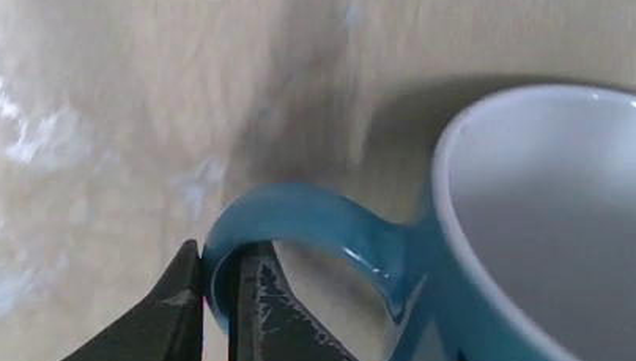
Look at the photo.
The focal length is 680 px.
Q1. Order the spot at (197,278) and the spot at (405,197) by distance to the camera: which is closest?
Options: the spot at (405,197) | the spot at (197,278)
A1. the spot at (197,278)

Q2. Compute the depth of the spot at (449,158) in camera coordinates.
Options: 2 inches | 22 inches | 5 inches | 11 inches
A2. 5 inches

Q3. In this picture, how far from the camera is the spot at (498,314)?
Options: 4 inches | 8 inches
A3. 4 inches

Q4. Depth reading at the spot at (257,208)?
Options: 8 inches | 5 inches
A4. 5 inches

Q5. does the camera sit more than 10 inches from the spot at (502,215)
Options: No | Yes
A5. No

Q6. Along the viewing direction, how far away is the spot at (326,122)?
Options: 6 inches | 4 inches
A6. 6 inches

